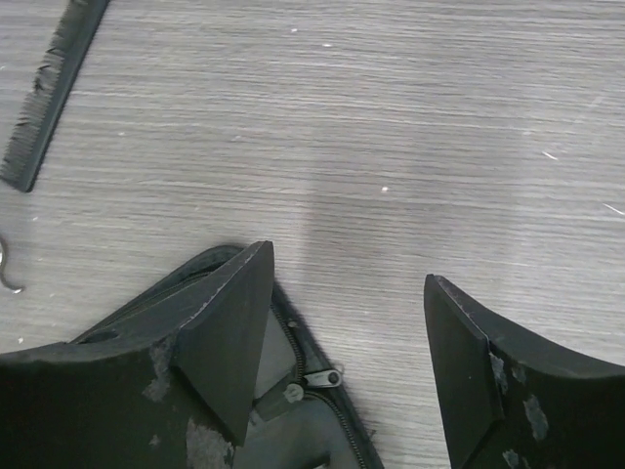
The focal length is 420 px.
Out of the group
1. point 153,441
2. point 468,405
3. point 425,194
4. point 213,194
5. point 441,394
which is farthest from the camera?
point 213,194

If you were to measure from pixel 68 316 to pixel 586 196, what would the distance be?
1.057 ft

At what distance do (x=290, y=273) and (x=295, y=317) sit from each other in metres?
0.03

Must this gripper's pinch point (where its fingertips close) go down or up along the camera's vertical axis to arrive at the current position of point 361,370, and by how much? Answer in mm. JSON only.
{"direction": "down", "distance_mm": 64}

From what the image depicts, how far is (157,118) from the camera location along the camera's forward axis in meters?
0.27

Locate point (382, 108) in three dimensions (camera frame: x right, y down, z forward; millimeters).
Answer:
(41, -73, 243)

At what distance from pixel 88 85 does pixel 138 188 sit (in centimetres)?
7.1

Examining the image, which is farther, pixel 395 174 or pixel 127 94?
pixel 127 94

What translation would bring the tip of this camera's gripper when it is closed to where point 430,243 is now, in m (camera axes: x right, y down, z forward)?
(0.058, -0.012, 0.092)

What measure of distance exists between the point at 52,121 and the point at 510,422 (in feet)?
0.99

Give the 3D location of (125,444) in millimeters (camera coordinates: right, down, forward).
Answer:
(-27, 30, 64)

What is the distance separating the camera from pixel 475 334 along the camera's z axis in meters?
0.09

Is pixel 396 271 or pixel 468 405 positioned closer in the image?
pixel 468 405

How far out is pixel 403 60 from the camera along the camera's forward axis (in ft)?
0.79

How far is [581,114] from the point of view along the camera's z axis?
0.23m

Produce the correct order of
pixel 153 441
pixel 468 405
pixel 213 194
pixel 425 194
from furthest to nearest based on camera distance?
1. pixel 213 194
2. pixel 425 194
3. pixel 468 405
4. pixel 153 441

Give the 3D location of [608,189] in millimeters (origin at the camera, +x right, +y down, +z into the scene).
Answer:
(168, -26, 223)

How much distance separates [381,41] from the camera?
0.24 meters

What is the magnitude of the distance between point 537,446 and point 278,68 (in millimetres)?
239

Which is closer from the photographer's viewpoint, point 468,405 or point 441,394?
point 468,405

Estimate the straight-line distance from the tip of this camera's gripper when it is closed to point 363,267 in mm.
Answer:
101

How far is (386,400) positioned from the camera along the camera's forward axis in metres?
0.25

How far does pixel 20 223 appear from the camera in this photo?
283mm

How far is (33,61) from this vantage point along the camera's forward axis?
27.8cm

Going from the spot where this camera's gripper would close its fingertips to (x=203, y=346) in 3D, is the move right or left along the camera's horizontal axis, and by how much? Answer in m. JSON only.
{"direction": "left", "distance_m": 0.033}

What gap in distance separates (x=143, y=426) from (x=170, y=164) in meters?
0.22

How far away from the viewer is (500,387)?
0.07 meters
